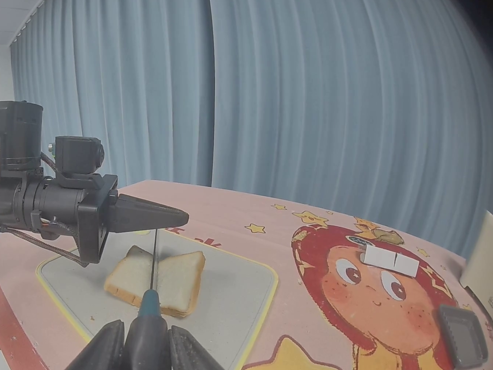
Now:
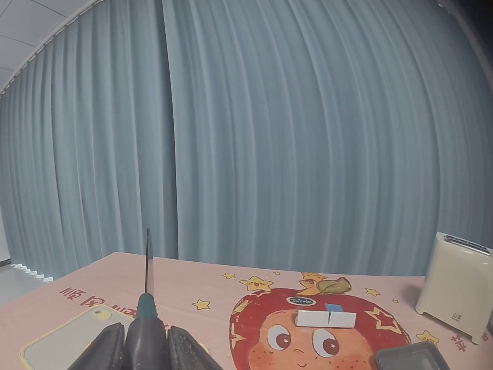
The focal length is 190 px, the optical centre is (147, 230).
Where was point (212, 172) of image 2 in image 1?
[255, 106]
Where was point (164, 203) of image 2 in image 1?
[200, 137]
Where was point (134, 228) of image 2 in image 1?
[164, 164]
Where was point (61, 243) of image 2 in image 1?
hidden
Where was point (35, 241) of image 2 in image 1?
hidden
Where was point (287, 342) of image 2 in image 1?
[358, 277]
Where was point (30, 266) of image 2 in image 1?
hidden
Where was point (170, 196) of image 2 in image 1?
[207, 130]
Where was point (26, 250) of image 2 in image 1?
hidden
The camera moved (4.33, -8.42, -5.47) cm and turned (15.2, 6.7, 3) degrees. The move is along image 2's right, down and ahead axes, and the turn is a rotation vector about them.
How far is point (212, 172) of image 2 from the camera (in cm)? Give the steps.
Match in image 1: (255, 106)
Lens distortion: too large to triangulate
Depth ≈ 97.4 cm
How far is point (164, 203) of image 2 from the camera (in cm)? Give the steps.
Match in image 1: (200, 137)
Lens distortion: too large to triangulate
Depth ≈ 112.9 cm
